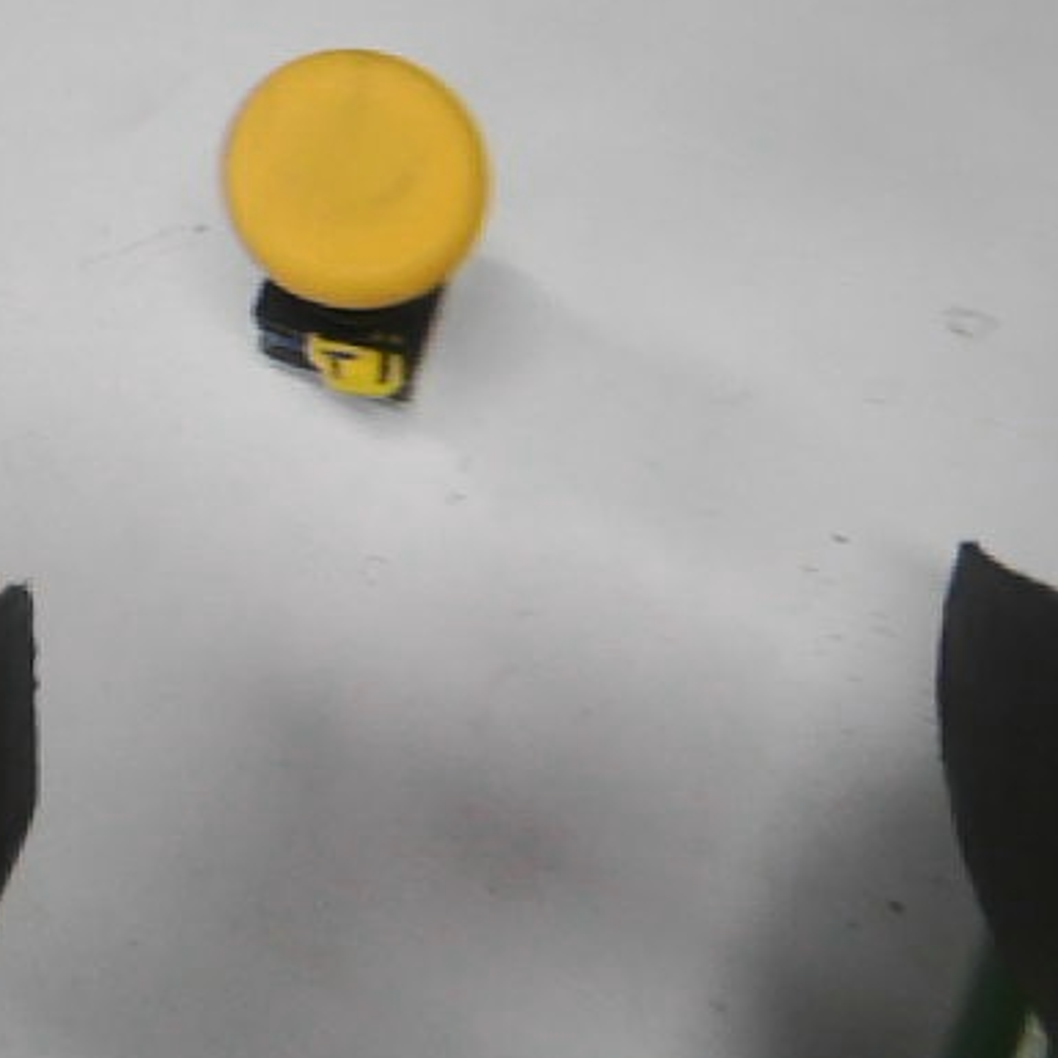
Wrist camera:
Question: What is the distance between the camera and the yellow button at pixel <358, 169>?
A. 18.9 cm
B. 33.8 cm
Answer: A

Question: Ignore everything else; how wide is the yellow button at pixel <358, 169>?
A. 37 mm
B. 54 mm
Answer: A

